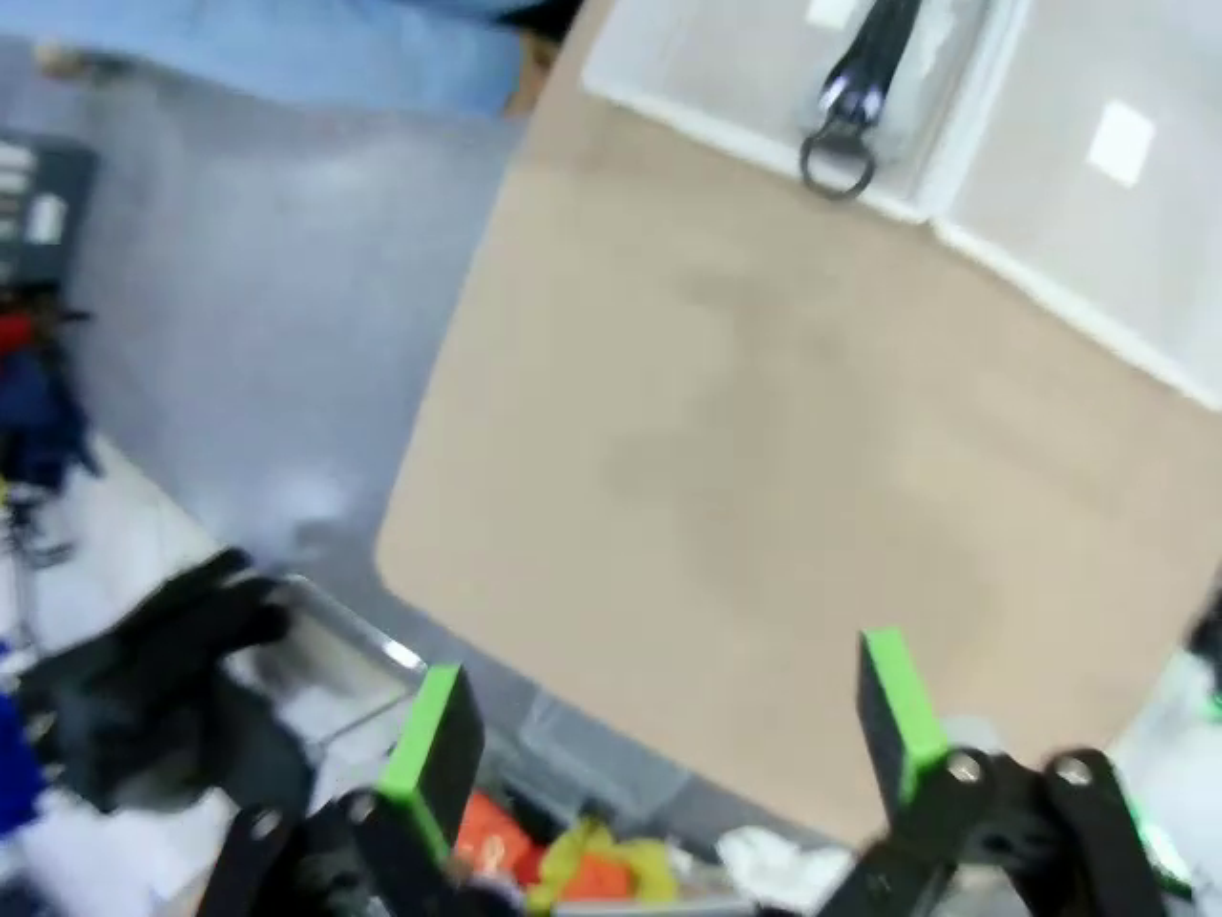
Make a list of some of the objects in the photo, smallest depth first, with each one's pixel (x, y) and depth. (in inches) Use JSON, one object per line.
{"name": "black strap with ring", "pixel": [854, 94], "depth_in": 12.3}
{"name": "clear plastic bin", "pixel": [1091, 186], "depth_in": 13.7}
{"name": "clear plastic bin", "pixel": [743, 79], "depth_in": 15.8}
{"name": "yellow cloth", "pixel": [653, 881], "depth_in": 53.9}
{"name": "orange toy", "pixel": [596, 877], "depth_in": 54.2}
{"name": "orange toy", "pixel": [489, 839], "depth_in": 57.3}
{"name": "clear plastic bin", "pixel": [632, 780], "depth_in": 61.0}
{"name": "dark blue cloth", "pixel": [42, 423], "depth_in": 70.6}

